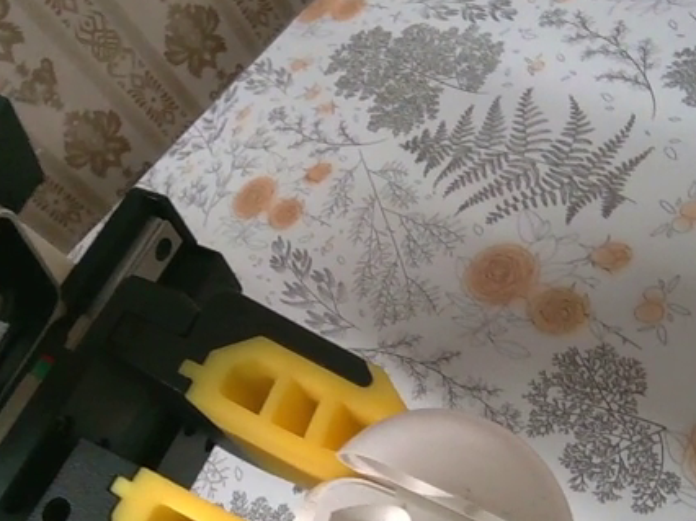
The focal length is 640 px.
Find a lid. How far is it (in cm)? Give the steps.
Position in the image: (459, 461)
Edges: (377, 425), (571, 514)
Size in the image = √((571 − 377)² + (514 − 425)²) = 213 px
Real size ≈ 3.8 cm
Distance = focal length × real size / size in the image = 640 × 3.8 / 213 = 11.4 cm
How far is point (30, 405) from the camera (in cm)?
13.2
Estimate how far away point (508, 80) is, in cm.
42.1
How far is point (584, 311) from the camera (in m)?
0.32
